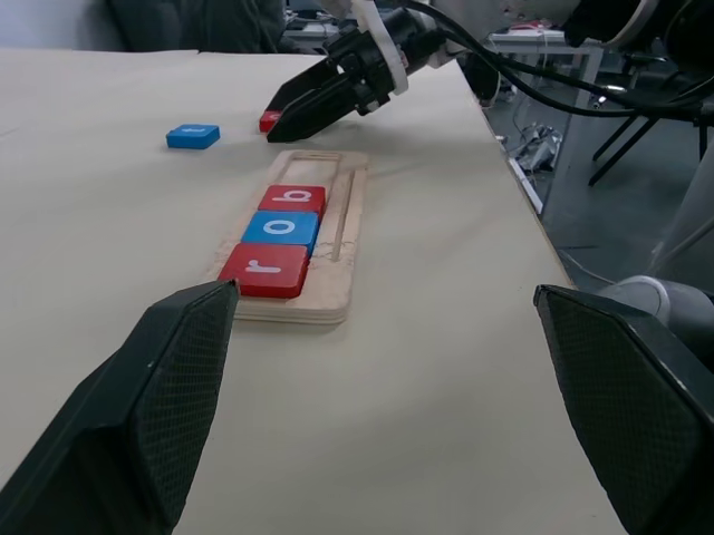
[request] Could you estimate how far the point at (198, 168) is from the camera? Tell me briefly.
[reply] Close to 27.5 cm.
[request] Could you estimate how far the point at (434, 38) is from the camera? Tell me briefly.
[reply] Close to 29.8 cm.
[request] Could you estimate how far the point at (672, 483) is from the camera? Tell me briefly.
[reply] Close to 6.0 cm.
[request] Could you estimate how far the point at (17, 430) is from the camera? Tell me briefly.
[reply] Close to 10.5 cm.
